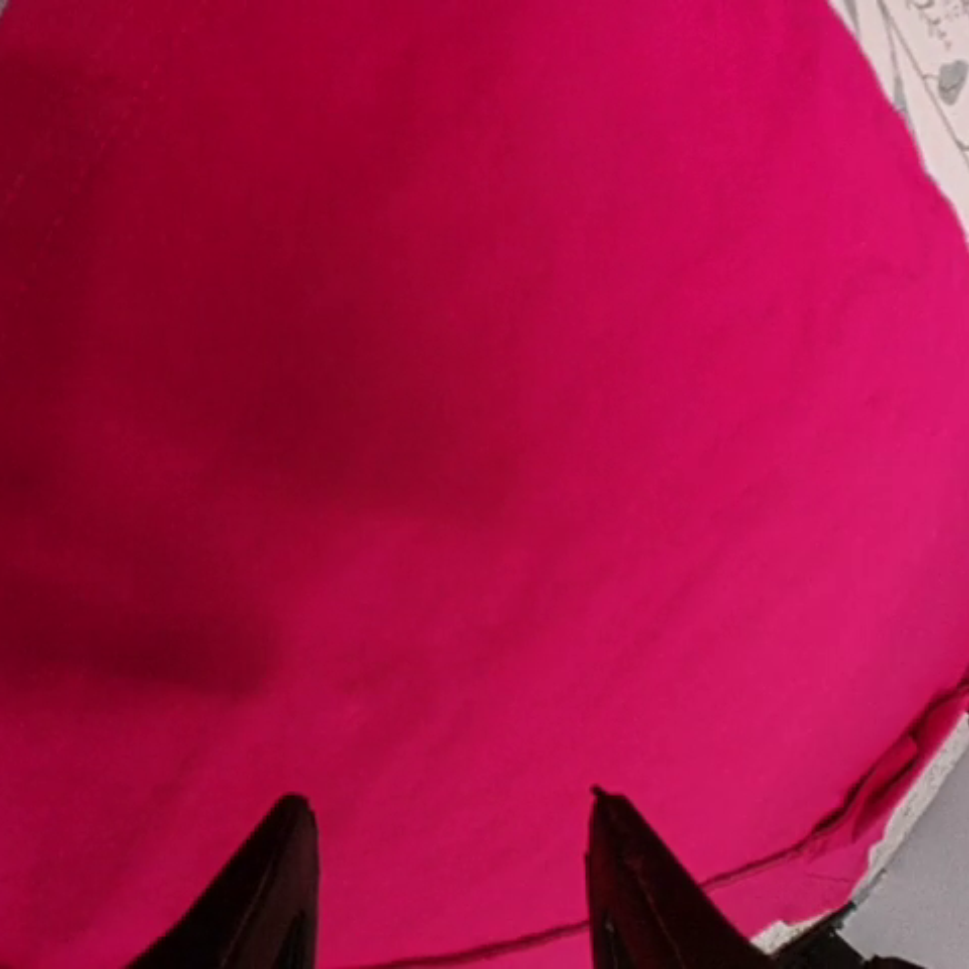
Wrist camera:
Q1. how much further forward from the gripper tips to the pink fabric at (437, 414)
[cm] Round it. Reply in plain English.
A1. That'd be 4 cm.

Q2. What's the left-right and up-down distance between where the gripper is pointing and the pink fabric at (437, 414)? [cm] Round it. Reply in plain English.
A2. 0 cm to the left and 5 cm up.

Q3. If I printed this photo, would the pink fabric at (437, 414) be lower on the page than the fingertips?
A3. No.

